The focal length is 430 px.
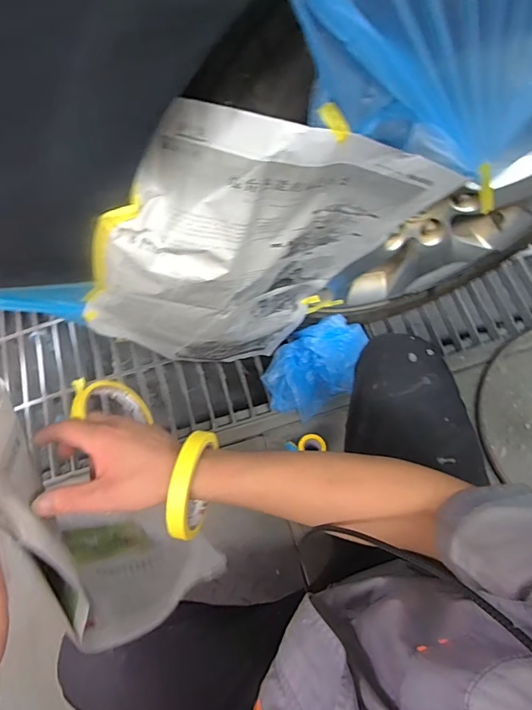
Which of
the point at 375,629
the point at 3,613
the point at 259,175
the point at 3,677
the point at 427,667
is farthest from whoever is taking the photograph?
the point at 3,677

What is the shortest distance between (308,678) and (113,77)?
0.47 m

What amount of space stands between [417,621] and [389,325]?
2.247 ft

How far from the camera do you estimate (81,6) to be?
268 millimetres

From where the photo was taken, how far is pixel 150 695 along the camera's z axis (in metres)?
0.51

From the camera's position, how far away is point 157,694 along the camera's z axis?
0.50 metres

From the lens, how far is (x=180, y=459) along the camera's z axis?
366 millimetres

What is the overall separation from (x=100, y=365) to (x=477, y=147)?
780 millimetres

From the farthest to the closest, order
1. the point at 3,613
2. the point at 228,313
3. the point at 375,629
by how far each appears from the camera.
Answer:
the point at 228,313 → the point at 375,629 → the point at 3,613

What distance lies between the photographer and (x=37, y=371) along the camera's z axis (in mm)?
935

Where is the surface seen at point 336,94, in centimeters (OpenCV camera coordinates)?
(5.9, -21.8, 36.0)

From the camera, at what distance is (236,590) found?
773mm

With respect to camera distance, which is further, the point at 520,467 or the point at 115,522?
the point at 520,467

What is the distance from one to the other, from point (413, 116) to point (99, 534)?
1.984ft

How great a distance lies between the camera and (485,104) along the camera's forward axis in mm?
432

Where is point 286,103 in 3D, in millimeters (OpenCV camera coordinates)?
(17, -220, 376)

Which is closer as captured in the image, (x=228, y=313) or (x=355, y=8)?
(x=355, y=8)

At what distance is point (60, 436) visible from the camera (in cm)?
38.9

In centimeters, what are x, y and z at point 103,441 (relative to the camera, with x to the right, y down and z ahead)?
(-14.0, 7.4, 36.7)

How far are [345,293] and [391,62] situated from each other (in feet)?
1.47

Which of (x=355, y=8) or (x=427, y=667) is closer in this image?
(x=427, y=667)

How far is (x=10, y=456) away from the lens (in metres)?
0.37

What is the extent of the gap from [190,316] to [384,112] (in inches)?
13.00
